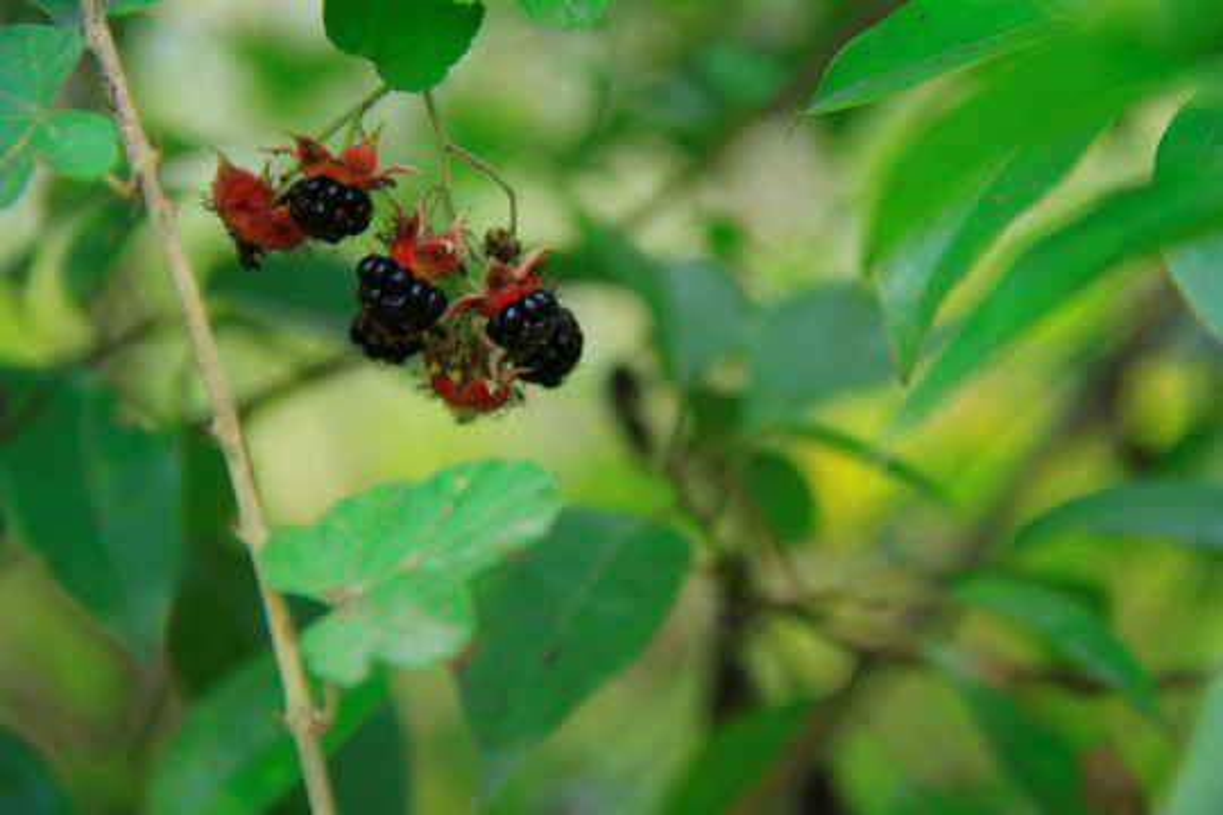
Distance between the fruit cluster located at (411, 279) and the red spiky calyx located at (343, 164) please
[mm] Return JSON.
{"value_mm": 19}

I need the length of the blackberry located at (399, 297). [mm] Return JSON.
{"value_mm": 13}

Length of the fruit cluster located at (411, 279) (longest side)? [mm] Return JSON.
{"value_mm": 58}

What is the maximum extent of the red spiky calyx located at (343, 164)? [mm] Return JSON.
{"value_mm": 21}

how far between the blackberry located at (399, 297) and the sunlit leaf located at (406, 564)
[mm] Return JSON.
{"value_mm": 47}

